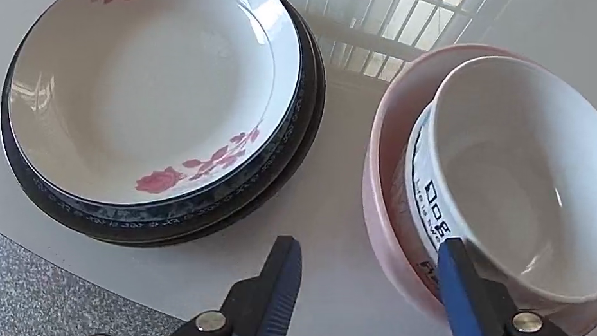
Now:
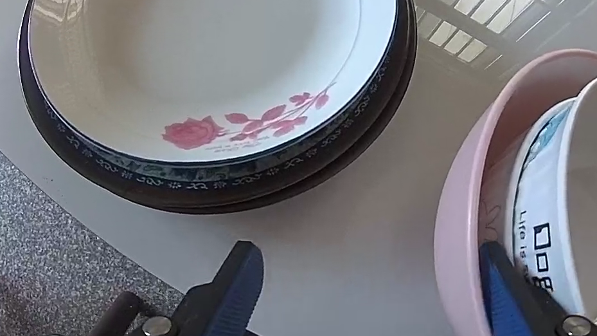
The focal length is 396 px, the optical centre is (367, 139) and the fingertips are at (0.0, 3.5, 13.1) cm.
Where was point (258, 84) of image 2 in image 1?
[203, 133]
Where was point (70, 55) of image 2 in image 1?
[49, 134]
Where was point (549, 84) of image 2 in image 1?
[426, 83]
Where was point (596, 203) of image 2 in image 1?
[502, 169]
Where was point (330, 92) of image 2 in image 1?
[260, 127]
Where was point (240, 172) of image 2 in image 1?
[202, 204]
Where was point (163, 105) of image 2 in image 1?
[132, 164]
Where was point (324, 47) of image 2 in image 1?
[249, 93]
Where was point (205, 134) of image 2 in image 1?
[169, 180]
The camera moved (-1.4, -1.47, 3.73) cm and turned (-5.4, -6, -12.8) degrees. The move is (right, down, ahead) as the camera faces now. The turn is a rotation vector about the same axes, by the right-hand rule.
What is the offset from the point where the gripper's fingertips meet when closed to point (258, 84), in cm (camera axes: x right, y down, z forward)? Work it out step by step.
Match in image 1: (203, 133)
Lens distortion: too large to triangulate
Depth by eye: about 16.7 cm
Right of the camera: about -4.8 cm
Down from the camera: about -2.4 cm
Offset = (right, down, depth) - fingertips = (-4.8, -2.4, 16.7) - (0.0, 3.5, 13.1) = (-4.8, -5.9, 3.6) cm
Between the fingers? no
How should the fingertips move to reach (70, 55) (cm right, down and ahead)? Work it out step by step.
Match in image 1: (49, 134)
Lens distortion: too large to triangulate
Depth by eye: about 13.2 cm
Right of the camera: about -12.8 cm
Down from the camera: about -3.6 cm
Offset = (right, down, depth) - fingertips = (-12.8, -3.6, 13.2) - (0.0, 3.5, 13.1) = (-12.8, -7.1, 0.1) cm
Between the fingers? no
